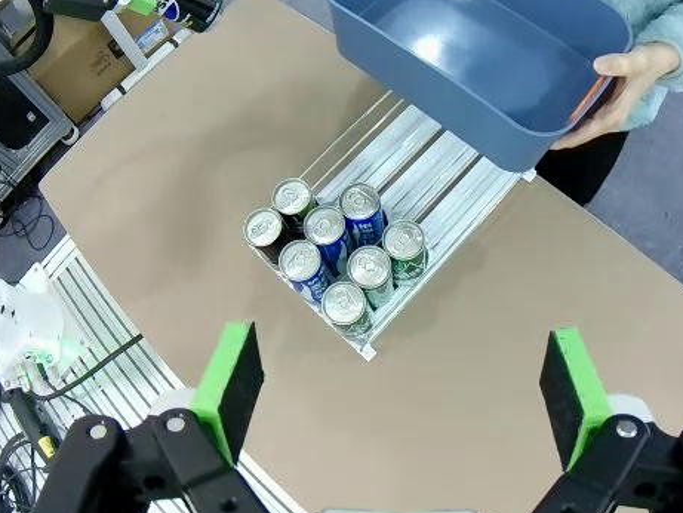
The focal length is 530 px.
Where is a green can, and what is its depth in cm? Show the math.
Pixel: (405, 243)
Endpoints: (390, 257), (425, 246)
Apparent size = sqrt((425 - 390)^2 + (257 - 246)^2) = 37 px
Actual size: about 4.4 cm
Distance from the camera = focal length * actual size / apparent size = 530 * 4.4 / 37 = 63.0 cm
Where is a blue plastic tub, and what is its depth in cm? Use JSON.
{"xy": [458, 21], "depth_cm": 63.9}
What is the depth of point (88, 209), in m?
0.836
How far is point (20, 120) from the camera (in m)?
1.708
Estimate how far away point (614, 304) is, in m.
0.718
